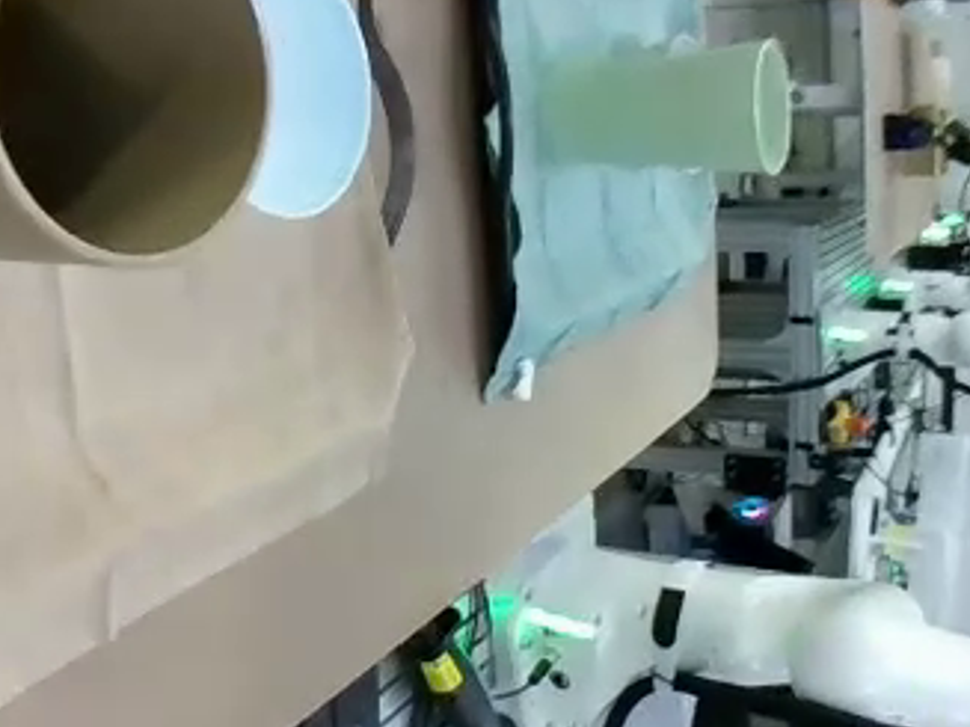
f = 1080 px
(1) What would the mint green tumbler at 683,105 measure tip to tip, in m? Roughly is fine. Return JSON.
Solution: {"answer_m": 0.17}
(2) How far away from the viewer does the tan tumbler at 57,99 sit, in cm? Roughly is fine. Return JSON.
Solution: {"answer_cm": 28}
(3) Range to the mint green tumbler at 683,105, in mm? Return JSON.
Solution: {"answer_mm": 664}
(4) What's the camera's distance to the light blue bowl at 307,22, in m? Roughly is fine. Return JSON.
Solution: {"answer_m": 0.43}
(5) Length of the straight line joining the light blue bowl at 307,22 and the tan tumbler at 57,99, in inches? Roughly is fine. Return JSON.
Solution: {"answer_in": 7}
